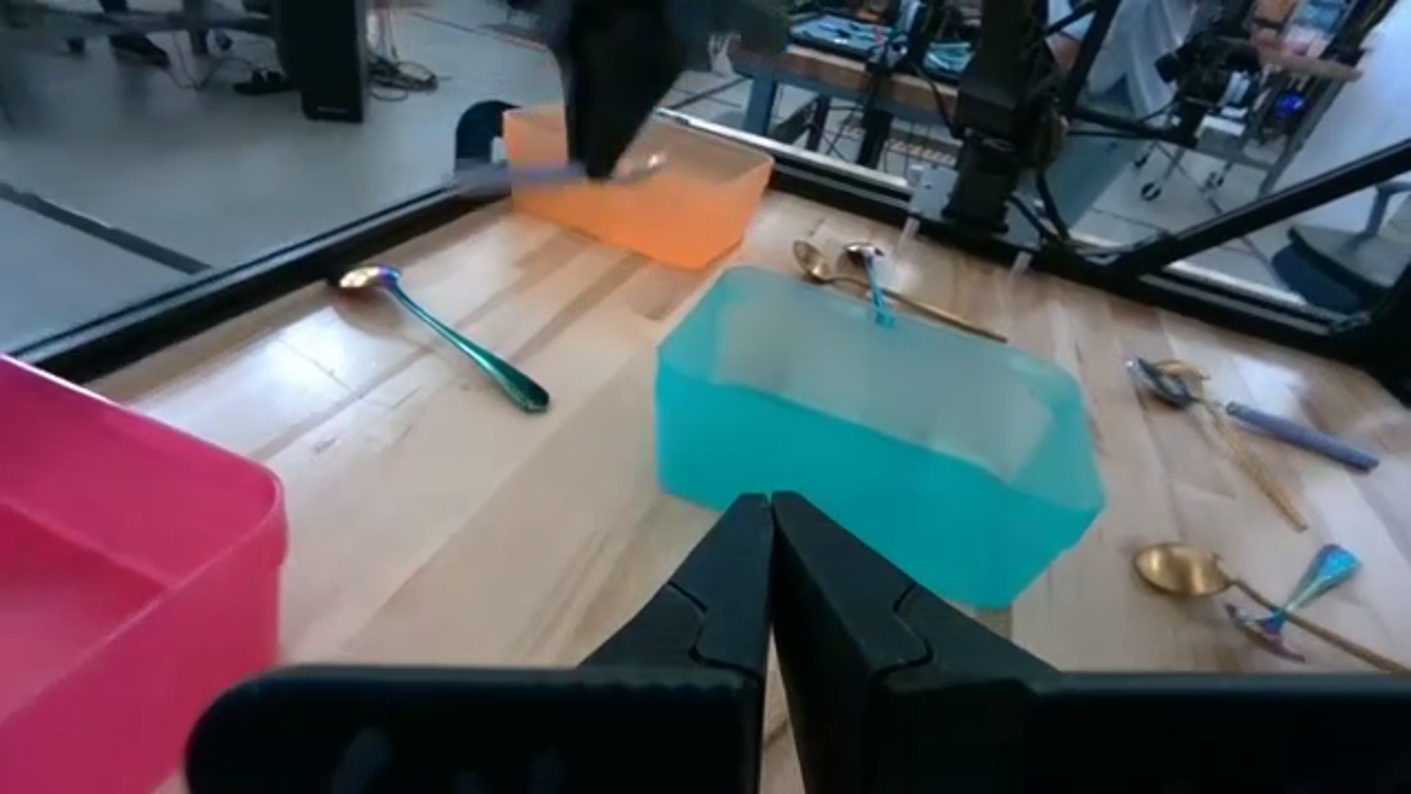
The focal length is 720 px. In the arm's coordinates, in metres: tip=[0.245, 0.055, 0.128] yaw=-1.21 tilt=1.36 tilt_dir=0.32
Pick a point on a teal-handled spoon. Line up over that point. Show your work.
Teal-handled spoon: at (442, 338)
Where the gripper would land: below the picture
Error right in the picture ≈ -0.138 m
Error up in the picture ≈ 0.270 m
Picture right, in the arm's axes = (cos(yaw), sin(yaw)) = (cos(-1.21), sin(-1.21)) = (0.353, -0.936)
Picture up, in the arm's axes = (-sin(yaw), cos(yaw)) = (0.936, 0.353)
Move = error right · picture right + error up · picture up = -0.138 · (0.353, -0.936) + 0.270 · (0.936, 0.353) = (0.204, 0.224) m
Goal = tip + move = (0.245, 0.055) + (0.204, 0.224) = (0.449, 0.279) m
Length of the move = √(0.204² + 0.224²) = 0.303 m
Already lined up (within 0.02 m)? 0.303 ≥ 0.02, so no
